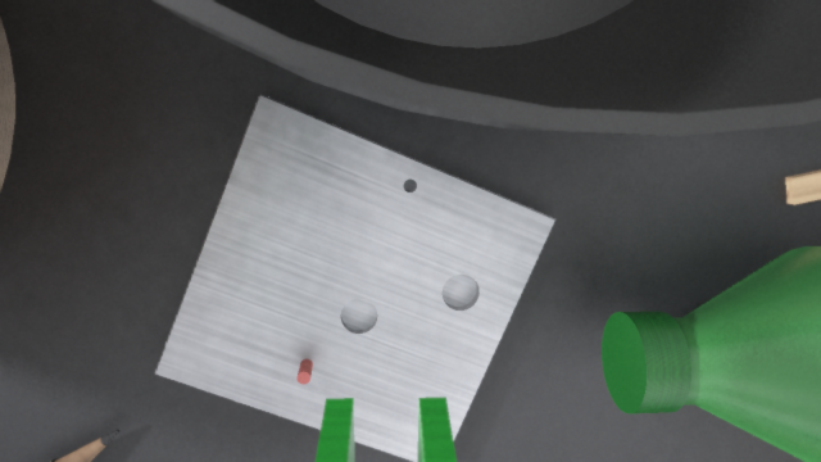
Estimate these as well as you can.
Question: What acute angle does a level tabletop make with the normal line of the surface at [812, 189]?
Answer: Roughly 90 deg

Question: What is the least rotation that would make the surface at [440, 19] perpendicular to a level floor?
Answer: Roughly 90 deg

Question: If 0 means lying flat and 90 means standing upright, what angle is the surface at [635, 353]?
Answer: Roughly 90 deg

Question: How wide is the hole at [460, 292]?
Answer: Roughly 1.3 centimeters

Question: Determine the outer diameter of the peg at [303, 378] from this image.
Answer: Roughly 0.4 centimeters

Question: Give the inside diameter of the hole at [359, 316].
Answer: Roughly 1.2 centimeters

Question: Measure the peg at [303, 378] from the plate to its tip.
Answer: Roughly 1.0 centimeters

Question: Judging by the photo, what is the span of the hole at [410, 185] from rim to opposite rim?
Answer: Roughly 0.4 centimeters

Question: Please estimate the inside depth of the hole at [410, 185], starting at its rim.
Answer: Roughly 0.6 centimeters

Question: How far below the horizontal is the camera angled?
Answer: Roughly 79 deg

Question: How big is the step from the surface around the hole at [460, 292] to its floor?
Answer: Roughly 0.4 centimeters

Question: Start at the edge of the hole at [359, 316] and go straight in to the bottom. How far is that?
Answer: Roughly 0.4 centimeters

